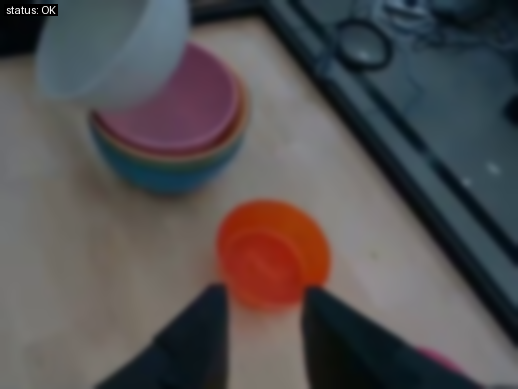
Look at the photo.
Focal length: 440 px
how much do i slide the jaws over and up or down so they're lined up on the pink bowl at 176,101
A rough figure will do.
Left: 6 centimetres, up: 2 centimetres
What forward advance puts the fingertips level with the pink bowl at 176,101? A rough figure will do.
39 centimetres
